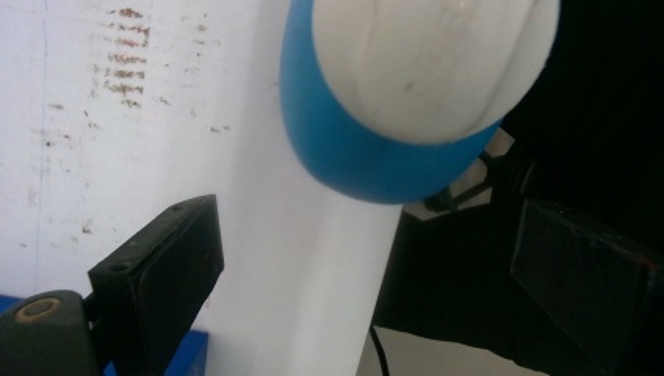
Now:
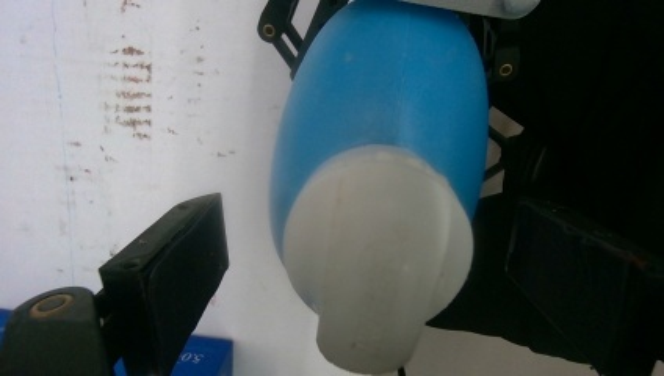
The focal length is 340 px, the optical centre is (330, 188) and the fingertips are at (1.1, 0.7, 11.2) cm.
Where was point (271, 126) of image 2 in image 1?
[270, 103]
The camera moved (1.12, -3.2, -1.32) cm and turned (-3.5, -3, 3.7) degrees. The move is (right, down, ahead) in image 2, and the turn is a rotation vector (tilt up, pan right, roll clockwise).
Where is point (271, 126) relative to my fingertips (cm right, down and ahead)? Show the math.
Same point in image 1: (270, 103)
Lens distortion: small
Without the rotation = (270, 103) rotated by (3.5, 3, -3.7) degrees = (281, 85)
Disparity in y = 85 - 126 = -41 px
Pixels from centre = 85 - 188 = -103 px
Depth = (focal length · move down - pixels from centre · move ahead) / disparity = (340 · (-3.2) - (-103) · (-1.32)) / (-41) = (-1088 - 135.96) / (-41) = -1223.96 / (-41) = 29.9 cm
Right of the camera = (x - centre x) · depth / focal length = (271 - 330) · 29.9 / 340 = -5.2 cm
Down from the camera = (y - centre y) · depth / focal length = (126 - 188) · 29.9 / 340 = -5.5 cm
Offset = (right, down, depth) - fingertips = (-5.2, -5.5, 29.9) - (1.1, 0.7, 11.2) = (-6.3, -6.2, 18.7) cm
Would closing now pinch that exact spot? no
